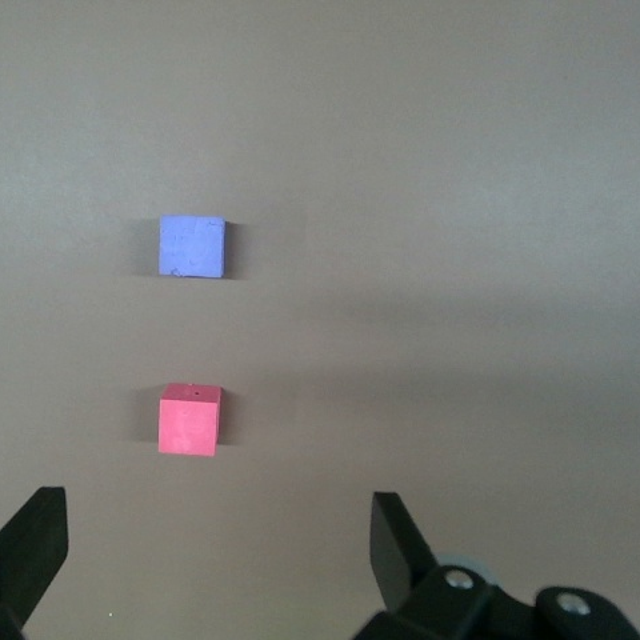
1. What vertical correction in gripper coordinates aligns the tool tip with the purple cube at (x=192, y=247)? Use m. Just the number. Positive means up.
0.109
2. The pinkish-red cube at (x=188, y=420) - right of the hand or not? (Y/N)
N.
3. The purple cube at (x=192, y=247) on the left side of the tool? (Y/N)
Y.
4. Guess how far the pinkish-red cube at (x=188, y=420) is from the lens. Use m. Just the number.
0.538
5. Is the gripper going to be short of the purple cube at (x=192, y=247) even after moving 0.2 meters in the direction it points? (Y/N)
Y.
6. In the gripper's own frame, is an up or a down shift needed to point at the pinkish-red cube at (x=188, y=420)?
down
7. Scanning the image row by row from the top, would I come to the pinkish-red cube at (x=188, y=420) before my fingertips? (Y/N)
Y.
